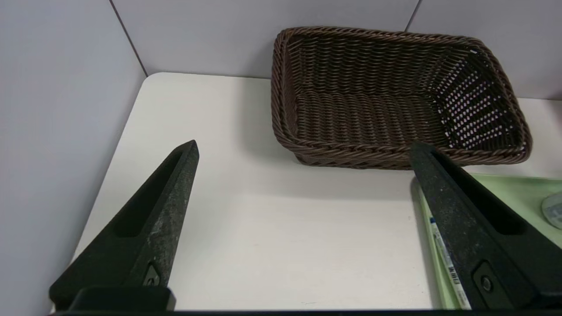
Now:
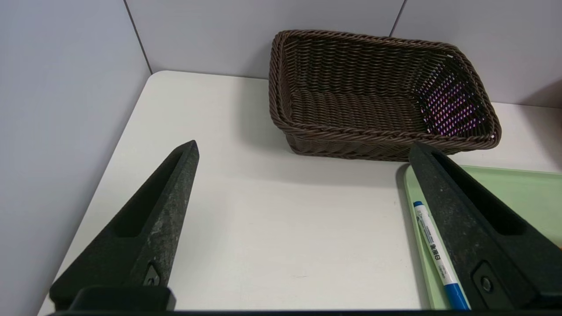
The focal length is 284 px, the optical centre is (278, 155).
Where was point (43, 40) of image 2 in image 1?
[15, 60]
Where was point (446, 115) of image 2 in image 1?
[467, 118]
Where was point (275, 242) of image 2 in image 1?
[281, 265]
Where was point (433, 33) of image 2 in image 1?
[455, 26]
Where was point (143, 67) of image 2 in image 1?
[137, 69]
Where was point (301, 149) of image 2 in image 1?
[308, 161]
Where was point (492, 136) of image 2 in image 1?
[522, 148]
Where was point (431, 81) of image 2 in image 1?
[450, 79]
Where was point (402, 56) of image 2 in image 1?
[419, 53]
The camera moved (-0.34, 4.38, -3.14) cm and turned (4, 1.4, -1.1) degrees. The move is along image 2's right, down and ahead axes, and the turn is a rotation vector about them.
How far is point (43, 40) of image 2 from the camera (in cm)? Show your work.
Match in image 1: (15, 60)
Lens distortion: small
Without the rotation = (15, 60) rotated by (-4, -1.4, 1.1) degrees = (9, 75)
Parallax in y = 75 - 40 = 35 px
Pixels from centre = 75 - 155 = -80 px
Depth = (focal length × move down - pixels from centre × move ahead) / parallax = (284 × 4.38 - (-80) × (-3.14)) / 35 = (1243.92 - 251.2) / 35 = 992.72 / 35 = 28.4 cm
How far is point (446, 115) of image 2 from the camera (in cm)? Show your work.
Match in image 1: (467, 118)
Lens distortion: small
Without the rotation = (467, 118) rotated by (-4, -1.4, 1.1) degrees = (457, 142)
Parallax in y = 142 - 115 = 27 px
Pixels from centre = 142 - 155 = -13 px
Depth = (focal length × move down - pixels from centre × move ahead) / parallax = (284 × 4.38 - (-13) × (-3.14)) / 27 = (1243.92 - 40.82) / 27 = 1203.1 / 27 = 44.6 cm
